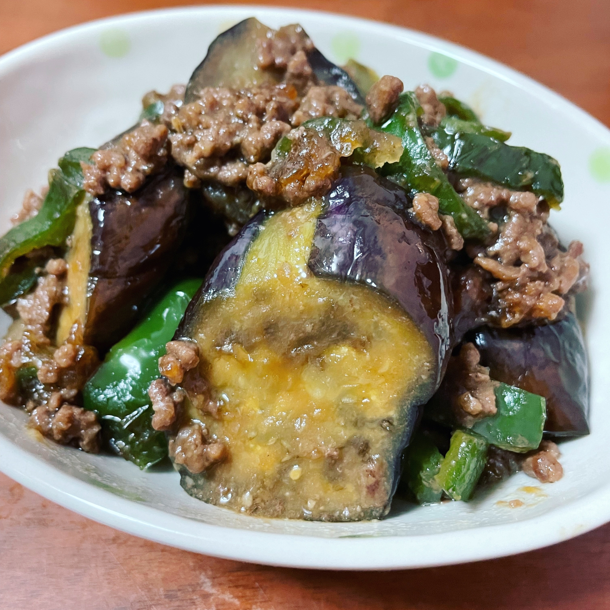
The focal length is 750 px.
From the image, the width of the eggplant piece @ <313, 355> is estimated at 1.6 inches.
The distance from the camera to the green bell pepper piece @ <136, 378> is 5.2 inches.
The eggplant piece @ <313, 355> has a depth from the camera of 4.8 inches.
